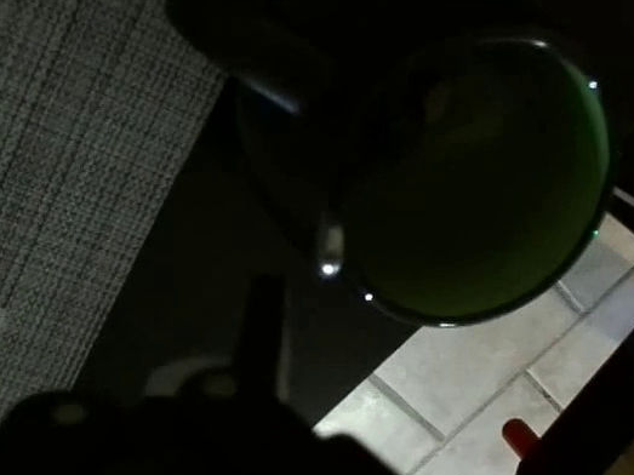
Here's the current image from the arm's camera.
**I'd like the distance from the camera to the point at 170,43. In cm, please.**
30.6 cm

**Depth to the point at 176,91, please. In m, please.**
0.314 m

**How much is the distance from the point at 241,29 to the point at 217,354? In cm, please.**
17.5 cm

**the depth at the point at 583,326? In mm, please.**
1455 mm

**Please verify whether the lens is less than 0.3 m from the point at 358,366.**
no

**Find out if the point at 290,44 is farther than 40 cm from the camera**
no

